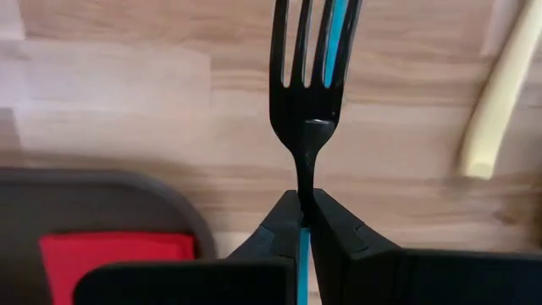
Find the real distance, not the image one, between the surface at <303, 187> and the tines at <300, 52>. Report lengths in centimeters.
4.8cm
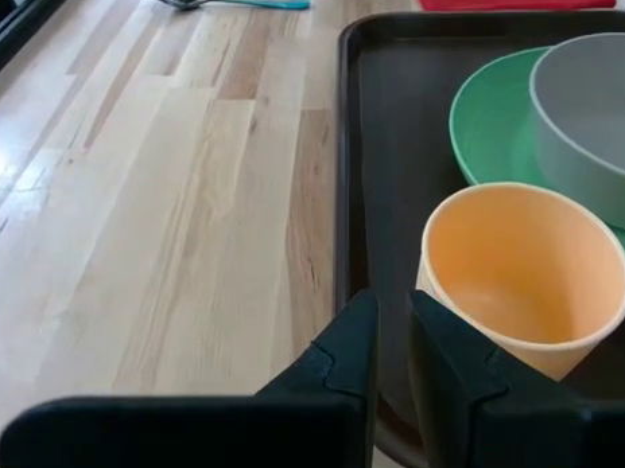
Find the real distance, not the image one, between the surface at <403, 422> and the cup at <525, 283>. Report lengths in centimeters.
10.3cm
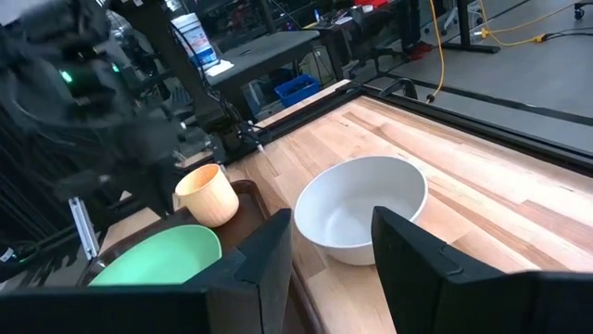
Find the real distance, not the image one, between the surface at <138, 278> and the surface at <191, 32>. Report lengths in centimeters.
110.3cm
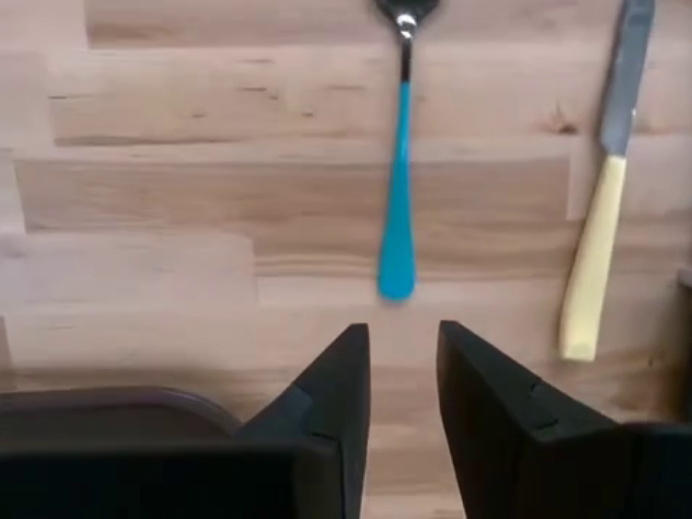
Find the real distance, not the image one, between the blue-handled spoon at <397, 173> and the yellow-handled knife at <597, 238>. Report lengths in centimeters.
11.3cm
